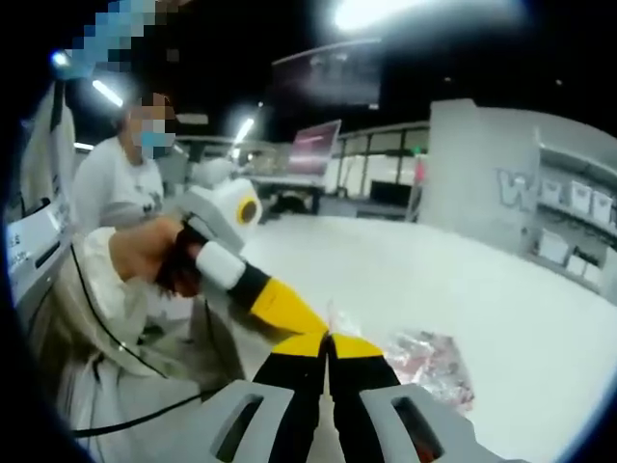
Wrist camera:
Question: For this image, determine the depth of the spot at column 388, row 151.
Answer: approximately 368.0cm

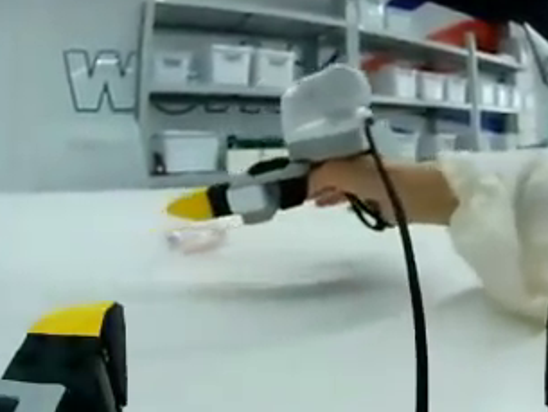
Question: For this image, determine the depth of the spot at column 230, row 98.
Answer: approximately 268.9cm

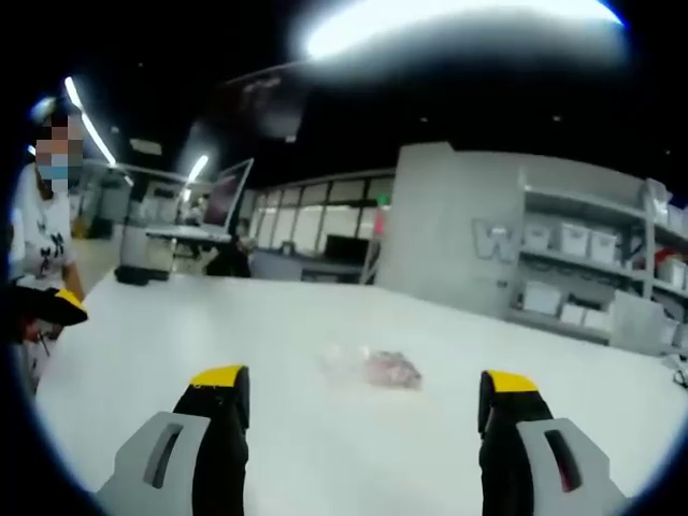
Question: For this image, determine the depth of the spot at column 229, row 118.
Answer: approximately 59.4cm

